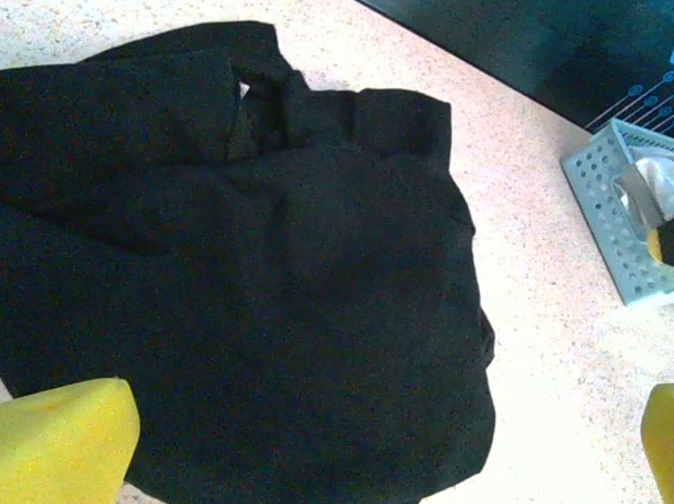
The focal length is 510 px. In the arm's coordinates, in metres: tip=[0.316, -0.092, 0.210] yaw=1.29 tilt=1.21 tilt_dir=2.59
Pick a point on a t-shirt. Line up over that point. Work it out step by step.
T-shirt: pixel (250, 301)
Going straight down, the gripper lands at: (167, 501)
Offset right in the image ≈ 0.011 m
Offset up in the image ≈ 0.078 m
Image right, in the arm's axes = (cos(yaw), sin(yaw)) = (cos(1.29), sin(1.29)) = (0.277, 0.961)
Image up, in the arm's axes = (-sin(yaw), cos(yaw)) = (-0.961, 0.277)
Move = offset right × image right + offset up × image up = 0.011 × (0.277, 0.961) + 0.078 × (-0.961, 0.277) = (-0.072, 0.032) m
Target = tip + move = (0.316, -0.092) + (-0.072, 0.032) = (0.244, -0.060) m
Distance to move = √((-0.072)² + 0.032²) = 0.079 m
Lined up before moving (within 0.02 m)? 0.079 ≥ 0.02, so no
